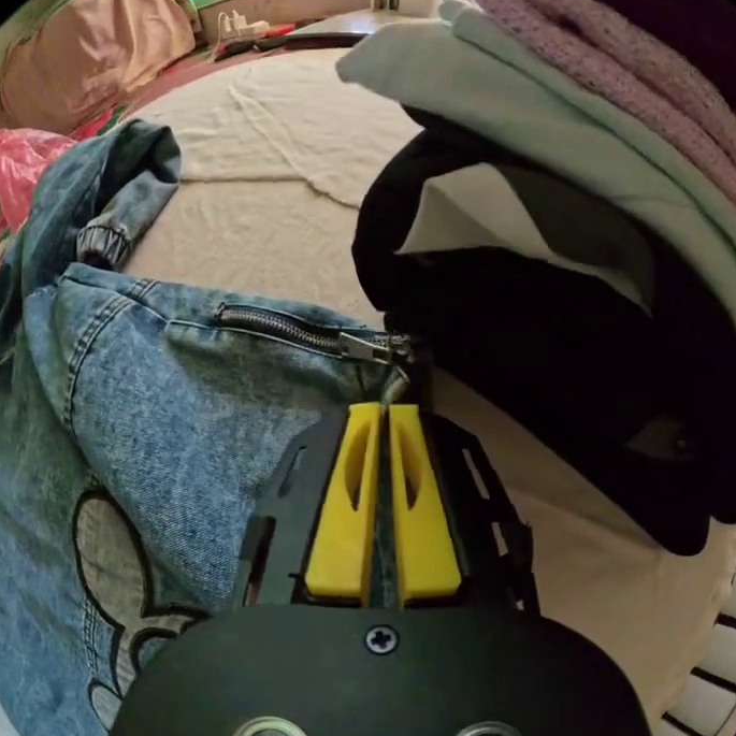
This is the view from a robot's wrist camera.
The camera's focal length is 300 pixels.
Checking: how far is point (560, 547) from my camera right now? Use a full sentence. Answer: The distance from the camera to point (560, 547) comes out to 17.0 centimetres.
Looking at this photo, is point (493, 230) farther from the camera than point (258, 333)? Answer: No.
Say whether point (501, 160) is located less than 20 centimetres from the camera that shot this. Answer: Yes.
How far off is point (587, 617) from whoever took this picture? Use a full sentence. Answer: Point (587, 617) lies at roughly 14.8 centimetres from the camera.
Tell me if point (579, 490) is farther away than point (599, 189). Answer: Yes.
